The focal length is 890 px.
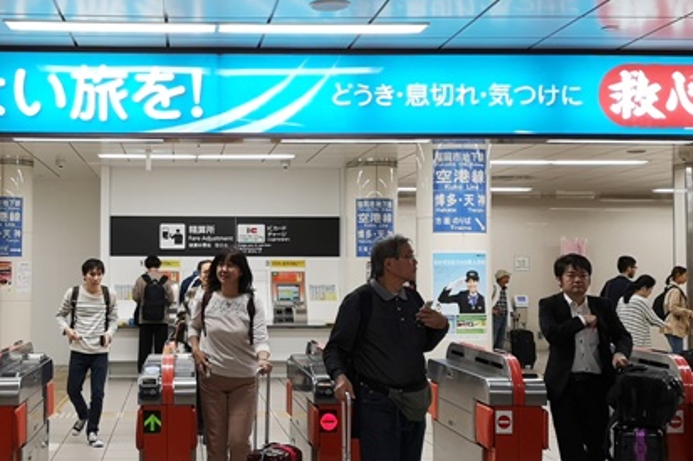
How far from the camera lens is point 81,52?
5.00m

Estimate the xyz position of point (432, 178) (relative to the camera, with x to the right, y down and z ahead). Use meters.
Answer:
(0.85, -0.52, 9.32)

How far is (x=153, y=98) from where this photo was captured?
16.4ft

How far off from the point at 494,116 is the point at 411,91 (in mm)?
483

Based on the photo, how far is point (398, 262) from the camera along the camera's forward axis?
4214 mm

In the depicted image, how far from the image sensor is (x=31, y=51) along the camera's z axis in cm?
496

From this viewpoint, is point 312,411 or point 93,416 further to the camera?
point 93,416

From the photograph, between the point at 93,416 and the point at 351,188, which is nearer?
the point at 93,416

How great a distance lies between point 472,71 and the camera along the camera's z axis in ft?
17.6

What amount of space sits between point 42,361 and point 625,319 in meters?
6.22

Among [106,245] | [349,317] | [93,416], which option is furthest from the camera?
[106,245]

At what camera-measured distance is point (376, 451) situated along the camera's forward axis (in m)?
4.10

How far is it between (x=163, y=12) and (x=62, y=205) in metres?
9.41

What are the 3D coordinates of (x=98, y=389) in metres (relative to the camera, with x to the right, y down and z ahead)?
(-2.15, 1.39, 7.48)

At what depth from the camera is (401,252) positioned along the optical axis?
13.9ft

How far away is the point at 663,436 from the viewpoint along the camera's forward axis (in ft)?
17.4

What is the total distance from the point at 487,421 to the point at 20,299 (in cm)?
854

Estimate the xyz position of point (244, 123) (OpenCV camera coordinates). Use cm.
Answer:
(-59, -61, 509)

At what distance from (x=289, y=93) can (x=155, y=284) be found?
5.59 metres

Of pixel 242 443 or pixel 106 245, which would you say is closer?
pixel 242 443

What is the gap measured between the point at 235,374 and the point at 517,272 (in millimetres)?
12302

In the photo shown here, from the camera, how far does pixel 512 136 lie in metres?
5.24

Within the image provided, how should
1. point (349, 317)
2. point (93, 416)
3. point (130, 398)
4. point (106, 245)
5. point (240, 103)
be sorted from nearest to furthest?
point (349, 317) < point (240, 103) < point (93, 416) < point (130, 398) < point (106, 245)
